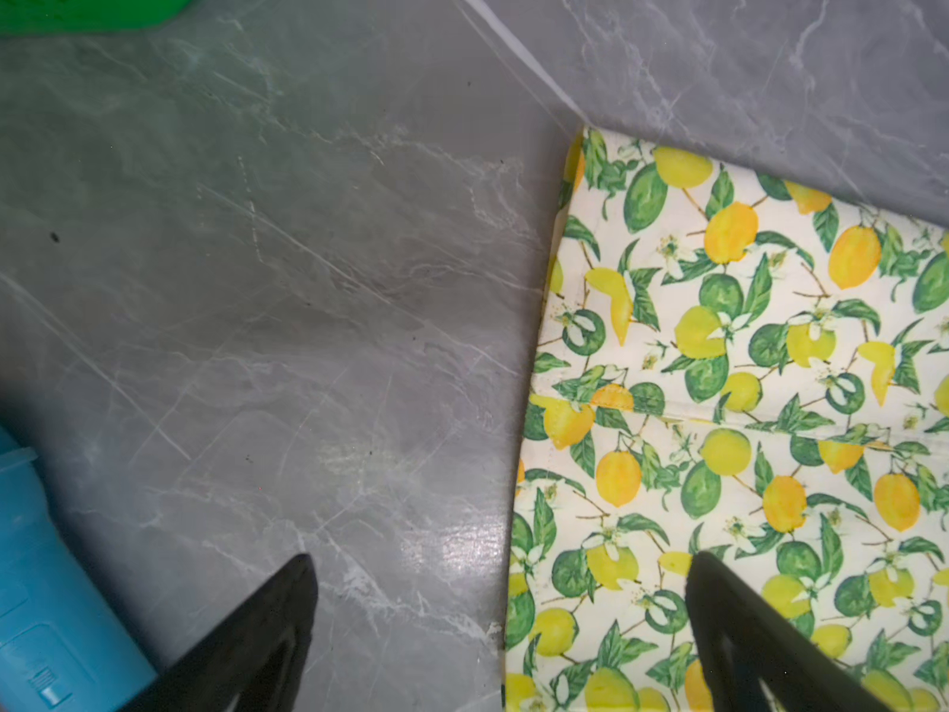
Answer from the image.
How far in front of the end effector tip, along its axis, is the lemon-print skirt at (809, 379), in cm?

10.0 centimetres more.

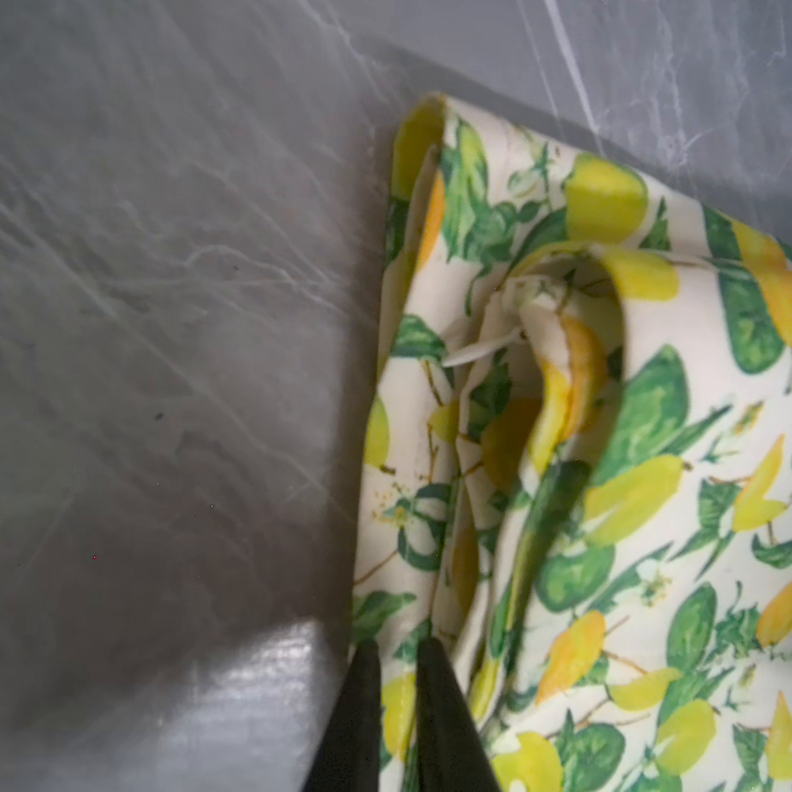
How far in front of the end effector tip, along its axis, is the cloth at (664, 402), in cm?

1.0 centimetres more.

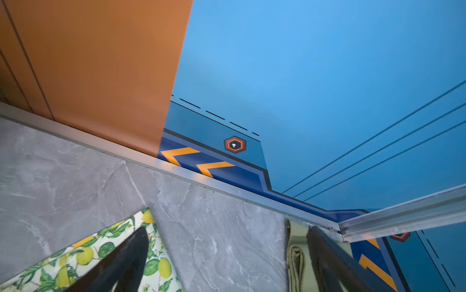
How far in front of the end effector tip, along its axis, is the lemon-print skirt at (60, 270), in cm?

5.5 centimetres more.

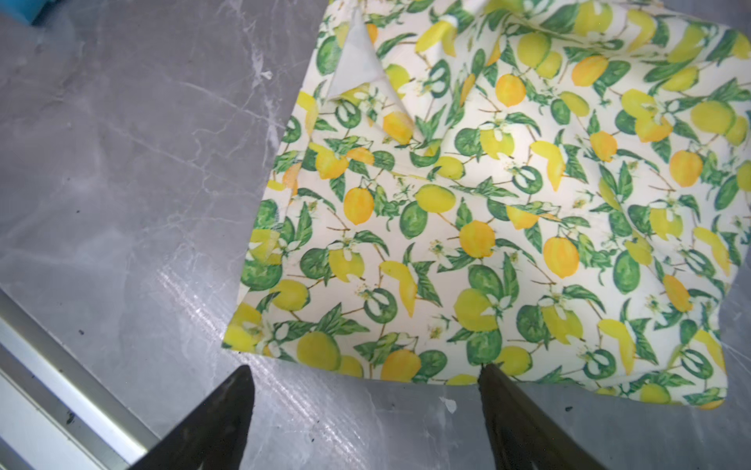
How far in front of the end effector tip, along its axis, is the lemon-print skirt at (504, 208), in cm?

9.9 centimetres more.

